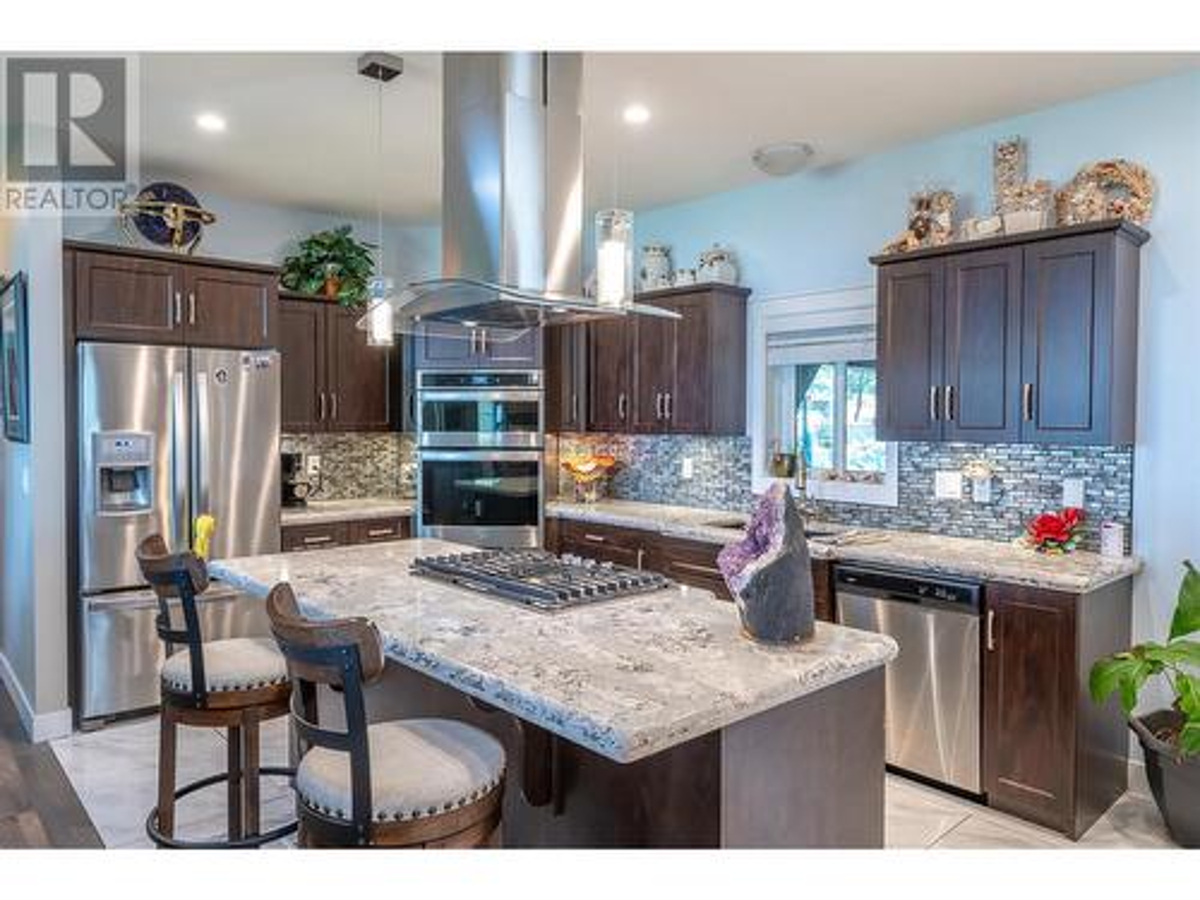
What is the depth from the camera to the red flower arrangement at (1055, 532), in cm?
343.5
